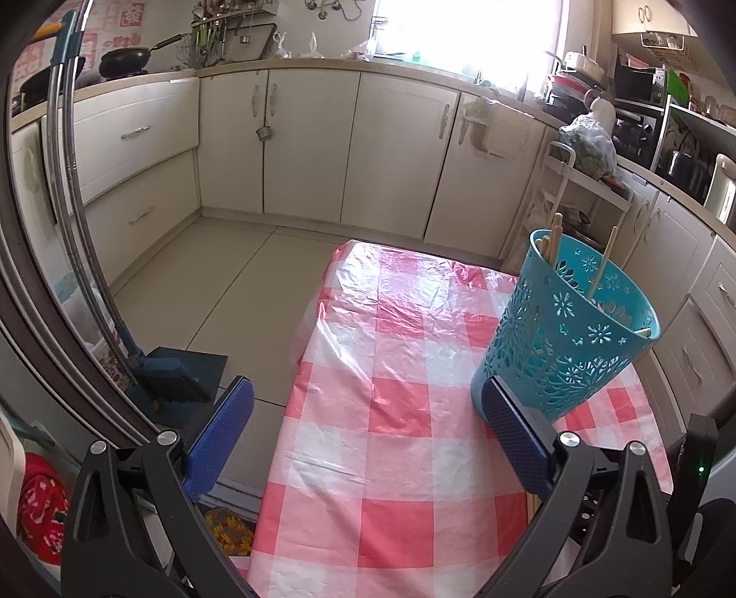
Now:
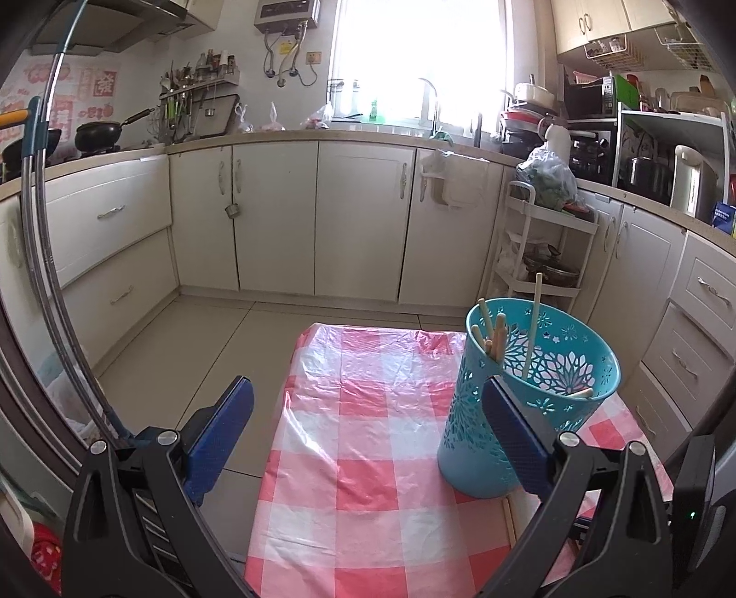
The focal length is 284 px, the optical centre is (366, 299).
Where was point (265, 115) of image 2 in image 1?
[304, 44]
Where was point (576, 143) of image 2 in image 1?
[619, 122]
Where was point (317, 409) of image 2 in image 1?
[353, 323]
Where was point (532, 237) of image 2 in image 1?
[565, 201]
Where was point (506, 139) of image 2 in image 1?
[550, 101]
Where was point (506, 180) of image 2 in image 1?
[547, 140]
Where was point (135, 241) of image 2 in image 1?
[159, 161]
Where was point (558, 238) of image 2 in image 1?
[590, 207]
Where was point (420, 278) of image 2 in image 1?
[449, 220]
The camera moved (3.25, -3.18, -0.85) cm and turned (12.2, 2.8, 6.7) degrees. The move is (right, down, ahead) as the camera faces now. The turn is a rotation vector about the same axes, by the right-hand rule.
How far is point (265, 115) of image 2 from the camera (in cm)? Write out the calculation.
In image 1: (304, 44)
Lens distortion: too large to triangulate
Depth by eye ≈ 124.5 cm
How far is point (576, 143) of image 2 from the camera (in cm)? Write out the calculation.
In image 1: (619, 122)
Lens distortion: too large to triangulate
Depth by eye ≈ 102.2 cm
